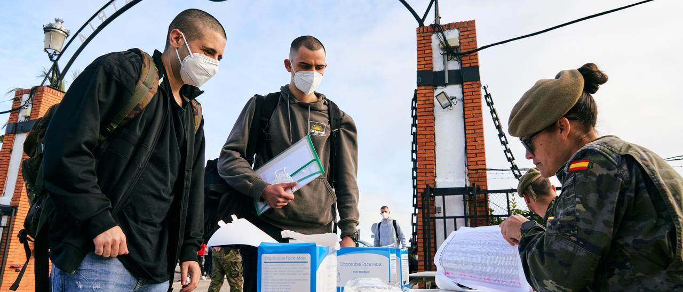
<question>Depth-wise, which is further back, the white face mask at pixel (x=196, y=67) or the sunglasses at pixel (x=531, y=137)?
Options: the white face mask | the sunglasses</question>
<answer>the white face mask</answer>
<question>Compute the depth of the point at (x=142, y=201) in camera coordinates.
Options: 5 feet | 8 feet | 12 feet</question>
<answer>5 feet</answer>
<question>What's the z-distance of the point at (x=597, y=165) from the camera?
Options: 4 feet | 8 feet</question>
<answer>4 feet</answer>
<question>Find the distance between the point at (x=654, y=242) and the camera.
Options: 3 feet | 4 feet | 2 feet</question>
<answer>4 feet</answer>
<question>I want to know how far the white face mask at pixel (x=196, y=67) is from the sunglasses at pixel (x=531, y=137).
Options: 6 feet | 1 foot | 2 feet | 3 feet</question>
<answer>3 feet</answer>
<question>How far does the point at (x=616, y=205) lie from the point of view of this shot?
Options: 4 feet | 2 feet</question>
<answer>4 feet</answer>
<question>I'd like to know the distance between the point at (x=616, y=205) and the point at (x=142, y=201).
Options: 4 feet | 7 feet</question>
<answer>4 feet</answer>
